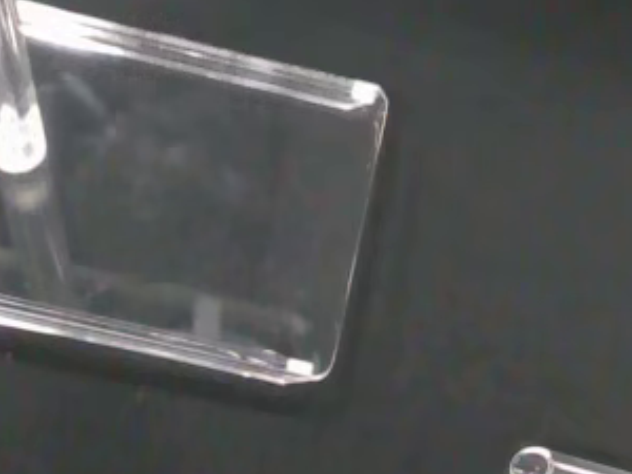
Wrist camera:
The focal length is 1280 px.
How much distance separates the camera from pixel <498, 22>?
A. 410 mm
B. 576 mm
A.
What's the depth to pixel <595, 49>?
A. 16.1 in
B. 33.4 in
A.
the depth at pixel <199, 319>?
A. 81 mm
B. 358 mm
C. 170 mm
B.
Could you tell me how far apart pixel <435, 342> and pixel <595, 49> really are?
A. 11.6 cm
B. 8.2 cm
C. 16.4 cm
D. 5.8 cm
A.
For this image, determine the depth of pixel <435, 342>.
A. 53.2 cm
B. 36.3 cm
B.
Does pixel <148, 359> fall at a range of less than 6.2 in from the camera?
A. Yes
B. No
B.
